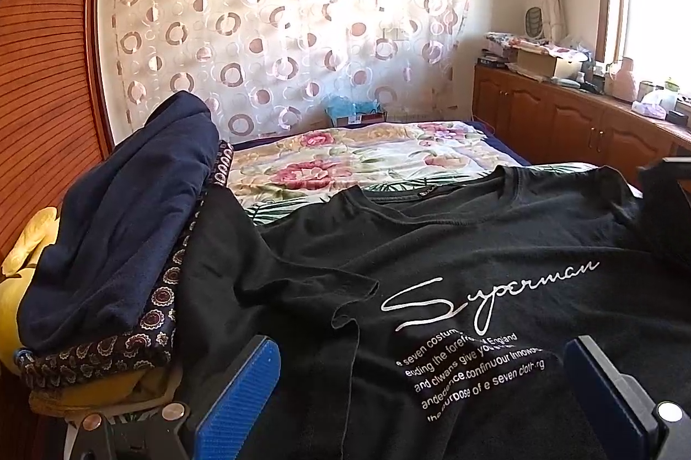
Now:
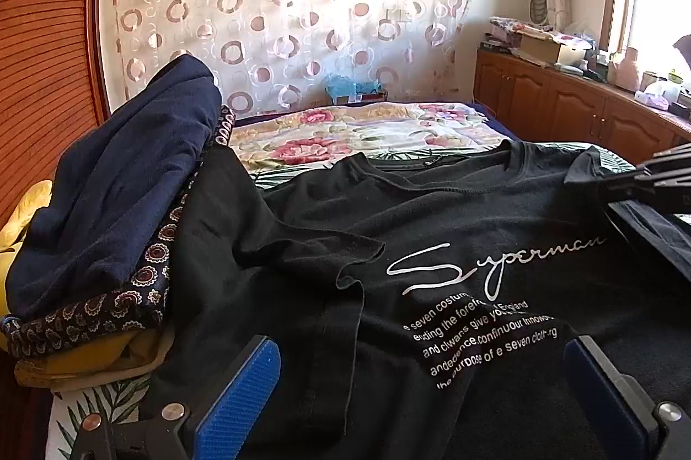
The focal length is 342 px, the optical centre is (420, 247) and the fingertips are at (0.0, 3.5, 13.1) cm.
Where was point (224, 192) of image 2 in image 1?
[224, 233]
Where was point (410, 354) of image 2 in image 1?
[402, 389]
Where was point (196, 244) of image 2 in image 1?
[198, 287]
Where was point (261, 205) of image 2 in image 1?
[260, 244]
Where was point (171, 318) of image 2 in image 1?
[178, 357]
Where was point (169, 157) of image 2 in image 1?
[170, 198]
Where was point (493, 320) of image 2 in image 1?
[481, 356]
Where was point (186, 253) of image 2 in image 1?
[190, 296]
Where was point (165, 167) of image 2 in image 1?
[166, 209]
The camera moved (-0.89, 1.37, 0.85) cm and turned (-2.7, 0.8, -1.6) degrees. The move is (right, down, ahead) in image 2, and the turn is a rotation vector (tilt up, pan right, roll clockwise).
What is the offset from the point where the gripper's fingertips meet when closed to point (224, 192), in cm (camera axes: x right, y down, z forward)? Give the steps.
Same point in image 1: (224, 233)
Lens distortion: too large to triangulate
Depth ≈ 20.4 cm
Right of the camera ≈ -13.4 cm
Down from the camera ≈ -3.8 cm
From the fingertips = (right, down, depth) - fingertips = (-13.4, -3.8, 20.4) - (0.0, 3.5, 13.1) = (-13.4, -7.3, 7.3) cm
Between the fingers? no
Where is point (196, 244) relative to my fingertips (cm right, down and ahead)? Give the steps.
Same point in image 1: (198, 287)
Lens distortion: too large to triangulate
Depth ≈ 16.4 cm
Right of the camera ≈ -12.7 cm
Down from the camera ≈ -0.2 cm
From the fingertips = (right, down, depth) - fingertips = (-12.7, -0.2, 16.4) - (0.0, 3.5, 13.1) = (-12.7, -3.7, 3.3) cm
Between the fingers? no
